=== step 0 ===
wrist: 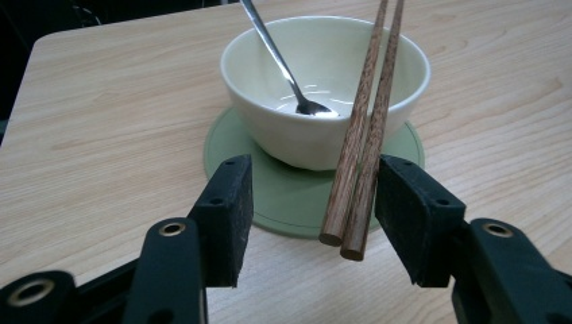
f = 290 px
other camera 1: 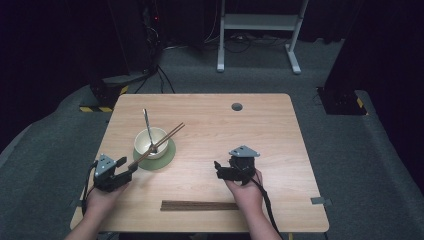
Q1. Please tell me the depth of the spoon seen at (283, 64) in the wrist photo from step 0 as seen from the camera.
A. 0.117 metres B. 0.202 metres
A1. B

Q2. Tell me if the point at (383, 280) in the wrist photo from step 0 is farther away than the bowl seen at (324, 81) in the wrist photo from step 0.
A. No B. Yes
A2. A

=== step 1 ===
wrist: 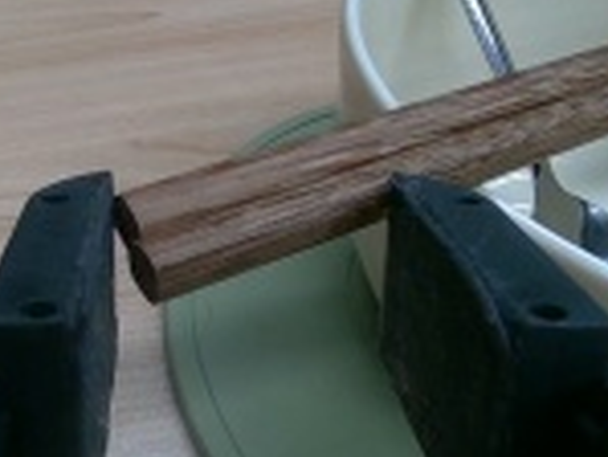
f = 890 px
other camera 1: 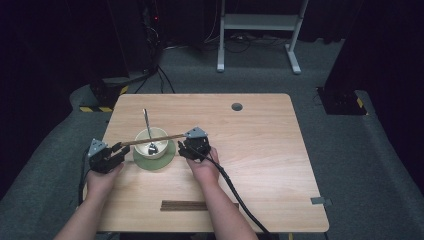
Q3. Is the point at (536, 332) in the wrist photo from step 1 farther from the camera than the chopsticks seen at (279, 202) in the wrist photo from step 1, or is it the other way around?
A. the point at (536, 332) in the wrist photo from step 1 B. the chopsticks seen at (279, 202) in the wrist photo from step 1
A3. B

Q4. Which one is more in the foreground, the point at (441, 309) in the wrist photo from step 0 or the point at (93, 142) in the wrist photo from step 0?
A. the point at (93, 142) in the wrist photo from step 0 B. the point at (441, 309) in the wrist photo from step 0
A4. B

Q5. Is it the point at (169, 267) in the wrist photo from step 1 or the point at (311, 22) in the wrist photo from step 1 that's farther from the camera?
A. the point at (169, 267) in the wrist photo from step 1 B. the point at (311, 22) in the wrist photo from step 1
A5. B

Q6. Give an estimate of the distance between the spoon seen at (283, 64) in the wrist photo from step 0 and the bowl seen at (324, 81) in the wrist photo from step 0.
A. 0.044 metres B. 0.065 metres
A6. A

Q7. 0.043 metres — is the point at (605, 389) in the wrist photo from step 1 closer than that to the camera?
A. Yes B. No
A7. B

